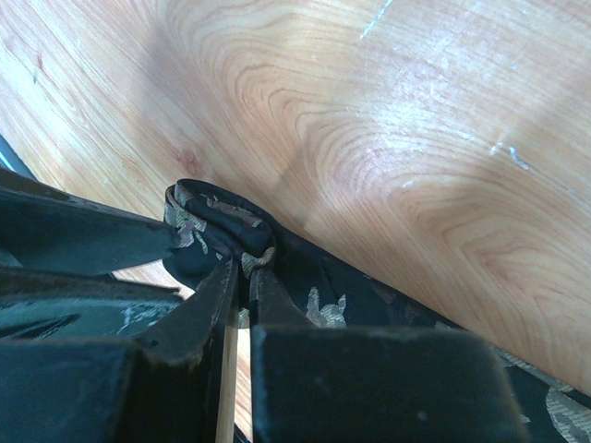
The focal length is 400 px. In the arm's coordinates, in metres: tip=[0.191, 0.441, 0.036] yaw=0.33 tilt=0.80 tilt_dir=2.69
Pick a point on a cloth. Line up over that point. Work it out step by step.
Cloth: pixel (224, 226)
Spot straight below the gripper: (278, 248)
Error right in the picture ~ -0.010 m
Error up in the picture ~ 0.015 m
Picture right, in the arm's axes = (cos(yaw), sin(yaw)) = (cos(0.33), sin(0.33)) = (0.946, 0.324)
Picture up, in the arm's axes = (-sin(yaw), cos(yaw)) = (-0.324, 0.946)
Move = error right * picture right + error up * picture up = -0.010 * (0.946, 0.324) + 0.015 * (-0.324, 0.946) = (-0.014, 0.011) m
Goal = tip + move = (0.191, 0.441) + (-0.014, 0.011) = (0.177, 0.452) m
Length of the move = sqrt((-0.014)**2 + 0.011**2) = 0.018 m
Already lined up (within 0.02 m)? 0.018 < 0.02, so yes
